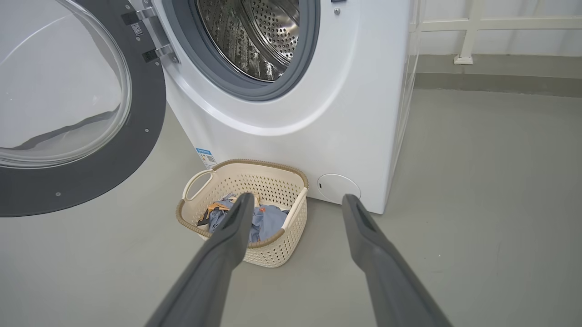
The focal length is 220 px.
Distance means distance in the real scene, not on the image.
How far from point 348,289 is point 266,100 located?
41.6 centimetres

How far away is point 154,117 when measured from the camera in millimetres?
500

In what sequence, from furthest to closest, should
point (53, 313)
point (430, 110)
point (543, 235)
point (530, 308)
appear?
point (430, 110)
point (53, 313)
point (543, 235)
point (530, 308)

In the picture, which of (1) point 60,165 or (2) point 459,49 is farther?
(2) point 459,49

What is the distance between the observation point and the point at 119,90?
44.3 centimetres

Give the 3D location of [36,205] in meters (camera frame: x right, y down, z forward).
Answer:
(-0.431, 0.077, 0.365)

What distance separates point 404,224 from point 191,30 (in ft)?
2.072

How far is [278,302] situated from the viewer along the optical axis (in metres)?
0.442

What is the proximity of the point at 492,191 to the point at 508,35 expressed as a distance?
0.817 m

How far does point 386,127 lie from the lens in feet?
1.228

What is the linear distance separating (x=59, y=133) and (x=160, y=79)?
21.0 cm

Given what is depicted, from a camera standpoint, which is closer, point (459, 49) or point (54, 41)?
point (54, 41)

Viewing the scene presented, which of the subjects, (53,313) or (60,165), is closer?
(60,165)

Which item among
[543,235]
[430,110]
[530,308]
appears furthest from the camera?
[430,110]

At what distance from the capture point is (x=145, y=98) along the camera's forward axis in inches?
18.63

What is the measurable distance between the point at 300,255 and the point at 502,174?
0.557m

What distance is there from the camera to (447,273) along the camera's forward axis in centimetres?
42.4

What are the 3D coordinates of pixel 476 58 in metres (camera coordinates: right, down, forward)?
(0.810, -0.443, 0.960)

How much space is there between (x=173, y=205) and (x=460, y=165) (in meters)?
0.853

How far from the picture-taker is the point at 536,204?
48.9 centimetres

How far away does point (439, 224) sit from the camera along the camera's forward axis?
50.4cm

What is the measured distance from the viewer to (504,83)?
0.846 meters

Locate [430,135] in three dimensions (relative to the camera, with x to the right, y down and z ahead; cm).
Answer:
(46.4, -8.4, 74.5)
